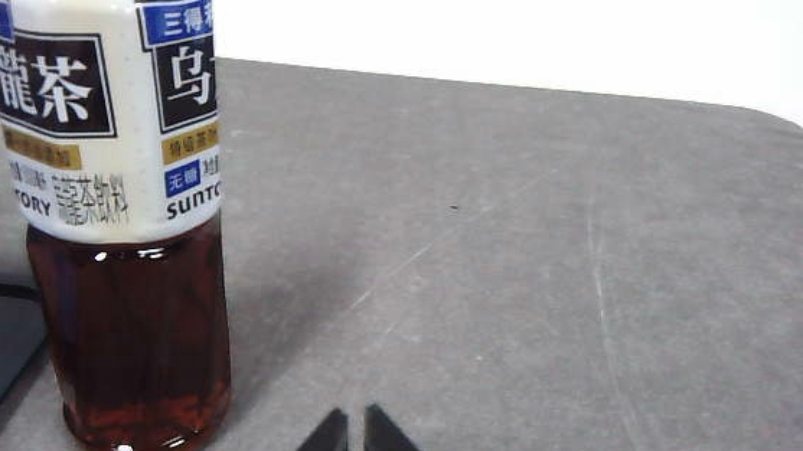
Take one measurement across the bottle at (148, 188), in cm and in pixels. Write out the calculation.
True span ~ 5.9 cm
Edges: (19, 207), (219, 178)
Span in the image = sqrt((219 - 19)**2 + (207 - 178)**2) = 202 px
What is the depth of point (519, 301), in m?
0.360
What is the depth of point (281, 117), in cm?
55.2
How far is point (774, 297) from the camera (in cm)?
38.6
